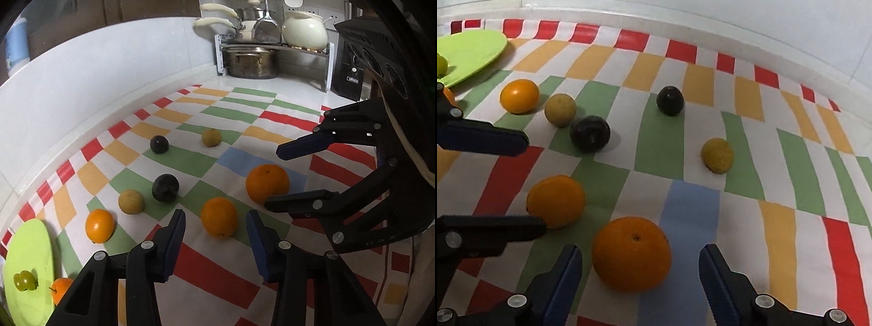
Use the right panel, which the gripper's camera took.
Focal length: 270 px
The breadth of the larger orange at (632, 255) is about 3.9 centimetres.
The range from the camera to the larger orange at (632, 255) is 12.0 centimetres.
